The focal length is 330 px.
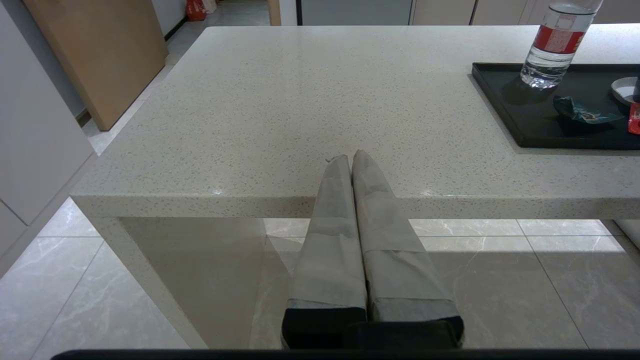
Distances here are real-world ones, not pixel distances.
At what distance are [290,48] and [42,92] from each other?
144.8 centimetres

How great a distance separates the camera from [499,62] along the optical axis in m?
0.649

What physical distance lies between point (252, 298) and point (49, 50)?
5.761 ft

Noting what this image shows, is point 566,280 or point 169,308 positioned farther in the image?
point 566,280

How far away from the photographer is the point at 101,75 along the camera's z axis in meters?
2.018

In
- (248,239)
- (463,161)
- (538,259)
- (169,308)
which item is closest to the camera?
(463,161)

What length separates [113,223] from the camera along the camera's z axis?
0.426 meters

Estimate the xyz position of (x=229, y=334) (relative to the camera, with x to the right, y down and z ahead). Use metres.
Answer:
(-0.248, 0.407, 0.878)

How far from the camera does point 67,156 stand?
1645 mm

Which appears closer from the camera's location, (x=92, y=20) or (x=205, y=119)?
(x=205, y=119)

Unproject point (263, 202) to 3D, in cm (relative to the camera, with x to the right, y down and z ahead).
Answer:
(-6.7, 2.1, 38.1)

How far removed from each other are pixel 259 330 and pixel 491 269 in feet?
2.990

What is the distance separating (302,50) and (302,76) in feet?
0.438

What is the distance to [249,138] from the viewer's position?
46.1cm

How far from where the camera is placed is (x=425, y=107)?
1.710 ft

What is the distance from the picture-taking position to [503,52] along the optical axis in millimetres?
683

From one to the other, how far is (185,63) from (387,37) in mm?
455

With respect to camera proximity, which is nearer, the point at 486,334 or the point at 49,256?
the point at 486,334

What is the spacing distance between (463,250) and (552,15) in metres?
1.016

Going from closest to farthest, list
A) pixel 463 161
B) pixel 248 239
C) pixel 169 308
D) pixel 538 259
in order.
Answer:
pixel 463 161 < pixel 169 308 < pixel 248 239 < pixel 538 259

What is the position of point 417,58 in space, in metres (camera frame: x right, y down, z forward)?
(0.200, -0.262, 0.670)

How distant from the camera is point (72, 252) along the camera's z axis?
142.9 cm

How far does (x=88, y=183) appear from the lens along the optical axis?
39.8cm
